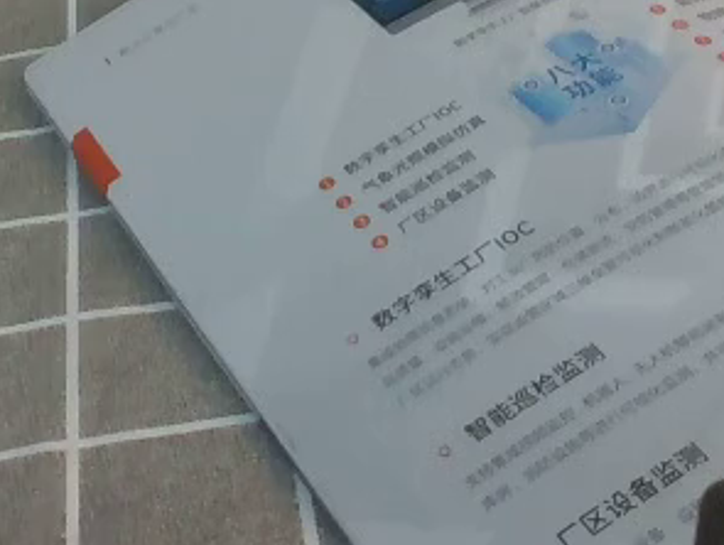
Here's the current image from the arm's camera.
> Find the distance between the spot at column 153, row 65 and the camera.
42.6 cm
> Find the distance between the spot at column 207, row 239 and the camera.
38.0 cm
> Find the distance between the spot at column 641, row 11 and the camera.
40.9 cm
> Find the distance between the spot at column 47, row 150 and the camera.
42.1 cm
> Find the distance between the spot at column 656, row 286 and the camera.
33.0 cm
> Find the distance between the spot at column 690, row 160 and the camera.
35.6 cm
